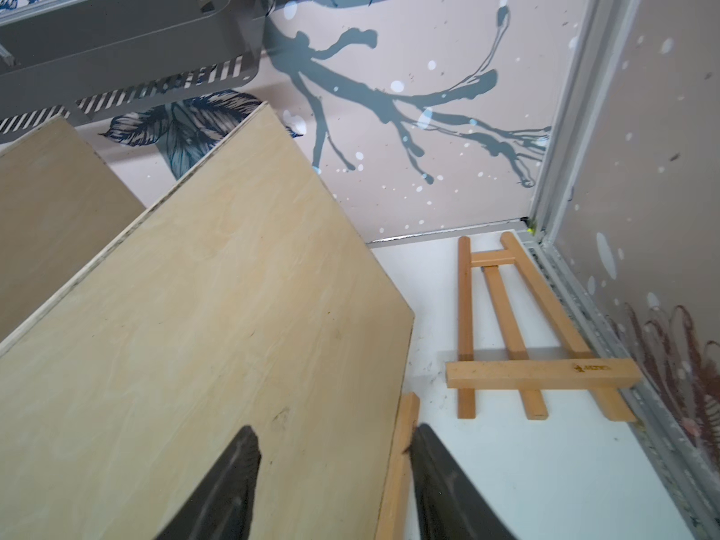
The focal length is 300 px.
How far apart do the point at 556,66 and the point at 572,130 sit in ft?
0.292

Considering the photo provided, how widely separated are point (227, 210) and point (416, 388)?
32.1 cm

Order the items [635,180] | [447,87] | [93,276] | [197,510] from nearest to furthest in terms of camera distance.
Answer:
[197,510]
[93,276]
[635,180]
[447,87]

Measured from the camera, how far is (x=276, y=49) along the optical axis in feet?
1.355

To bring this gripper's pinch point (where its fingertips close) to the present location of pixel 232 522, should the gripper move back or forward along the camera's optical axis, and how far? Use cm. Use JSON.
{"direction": "back", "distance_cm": 2.2}

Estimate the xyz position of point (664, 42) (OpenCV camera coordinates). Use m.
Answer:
(0.309, -0.217, 0.335)

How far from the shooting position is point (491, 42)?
42.1cm

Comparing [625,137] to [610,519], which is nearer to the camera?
[610,519]

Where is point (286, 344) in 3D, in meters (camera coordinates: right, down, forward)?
(-0.058, 0.054, 0.231)

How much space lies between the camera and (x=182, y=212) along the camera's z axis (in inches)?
7.16

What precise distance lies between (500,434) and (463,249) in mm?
254

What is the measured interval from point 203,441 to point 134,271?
0.321 feet

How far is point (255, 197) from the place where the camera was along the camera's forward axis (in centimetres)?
23.2

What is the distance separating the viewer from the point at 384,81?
1.469 ft

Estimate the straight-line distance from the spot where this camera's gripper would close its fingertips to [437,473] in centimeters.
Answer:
3.3

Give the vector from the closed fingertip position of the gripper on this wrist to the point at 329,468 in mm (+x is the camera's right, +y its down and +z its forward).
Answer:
(-18, 99, 148)

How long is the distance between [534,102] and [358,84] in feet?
0.866

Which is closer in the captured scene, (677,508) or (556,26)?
(677,508)

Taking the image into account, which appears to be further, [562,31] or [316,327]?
[562,31]

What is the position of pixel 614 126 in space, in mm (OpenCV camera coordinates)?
(325, -173, 419)

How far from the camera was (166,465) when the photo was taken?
151mm

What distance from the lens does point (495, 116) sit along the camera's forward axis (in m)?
0.487

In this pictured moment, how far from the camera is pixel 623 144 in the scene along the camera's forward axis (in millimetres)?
404

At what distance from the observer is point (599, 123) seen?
0.446 m

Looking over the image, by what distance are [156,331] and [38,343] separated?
0.155 feet

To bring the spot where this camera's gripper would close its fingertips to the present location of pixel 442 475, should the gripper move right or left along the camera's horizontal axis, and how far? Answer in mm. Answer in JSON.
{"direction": "right", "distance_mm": 27}

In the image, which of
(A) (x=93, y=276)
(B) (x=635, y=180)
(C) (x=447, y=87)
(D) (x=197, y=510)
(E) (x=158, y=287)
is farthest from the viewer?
(C) (x=447, y=87)
